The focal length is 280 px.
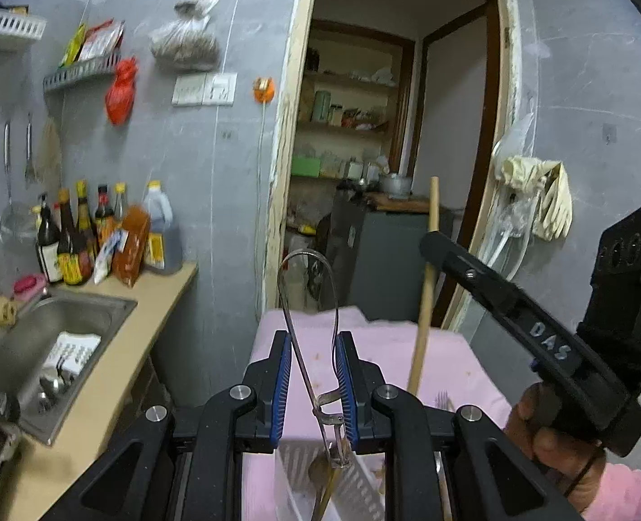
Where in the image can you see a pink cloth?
(443, 360)

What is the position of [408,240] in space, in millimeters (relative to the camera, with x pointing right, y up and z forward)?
(407, 94, 1241)

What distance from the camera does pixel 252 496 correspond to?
0.246 m

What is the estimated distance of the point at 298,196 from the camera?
6.780 ft

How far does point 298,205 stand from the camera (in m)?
2.063

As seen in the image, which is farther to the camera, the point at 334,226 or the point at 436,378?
the point at 334,226

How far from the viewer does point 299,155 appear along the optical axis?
1821mm

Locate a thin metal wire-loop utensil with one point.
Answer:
(300, 366)

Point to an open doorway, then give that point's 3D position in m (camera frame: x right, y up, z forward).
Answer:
(389, 157), at (0.513, 0.758, 1.915)

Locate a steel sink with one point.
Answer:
(64, 329)

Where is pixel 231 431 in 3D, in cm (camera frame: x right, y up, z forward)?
(-2.3, -4.6, 6.1)

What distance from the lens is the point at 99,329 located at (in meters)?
0.512

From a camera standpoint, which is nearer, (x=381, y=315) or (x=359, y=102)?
(x=381, y=315)

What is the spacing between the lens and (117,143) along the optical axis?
1.948ft

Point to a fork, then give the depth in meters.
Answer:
(443, 401), 0.429 meters

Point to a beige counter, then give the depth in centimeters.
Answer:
(105, 388), 32.2 centimeters

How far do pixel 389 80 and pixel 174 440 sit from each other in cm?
220.8

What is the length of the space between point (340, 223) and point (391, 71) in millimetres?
1346

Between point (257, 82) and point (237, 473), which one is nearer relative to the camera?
point (237, 473)

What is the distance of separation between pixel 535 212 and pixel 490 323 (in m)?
0.482

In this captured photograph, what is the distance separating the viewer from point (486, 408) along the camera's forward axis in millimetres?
408

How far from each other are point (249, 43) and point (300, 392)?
809 mm

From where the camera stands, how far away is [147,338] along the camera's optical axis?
1.502ft
